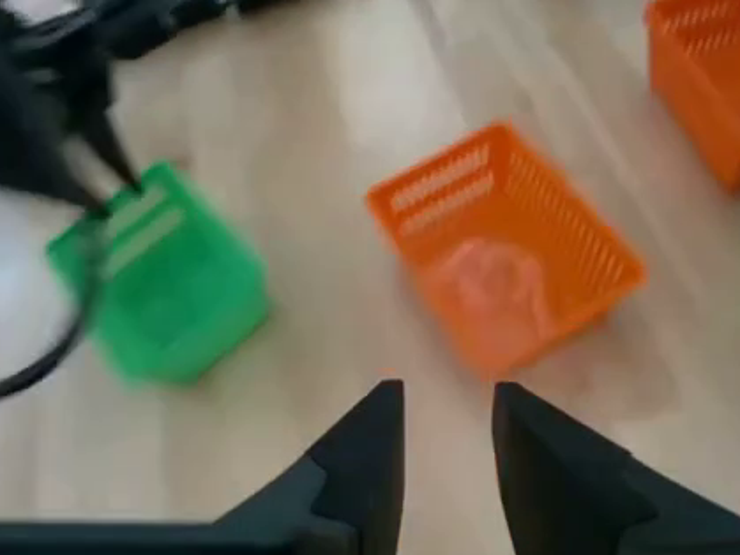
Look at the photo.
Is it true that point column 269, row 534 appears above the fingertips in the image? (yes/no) No.
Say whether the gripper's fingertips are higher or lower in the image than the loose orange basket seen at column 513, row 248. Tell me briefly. In the image, the gripper's fingertips appear lower than the loose orange basket seen at column 513, row 248.
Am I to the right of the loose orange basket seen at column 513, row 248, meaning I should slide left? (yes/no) No
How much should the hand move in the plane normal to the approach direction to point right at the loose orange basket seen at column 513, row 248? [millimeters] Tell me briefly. Move 72 millimeters right and 40 millimeters down.
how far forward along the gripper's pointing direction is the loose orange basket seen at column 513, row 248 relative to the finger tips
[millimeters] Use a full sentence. Counting only the direction the gripper points, the loose orange basket seen at column 513, row 248 is ahead of the jaw tips by 301 millimeters.
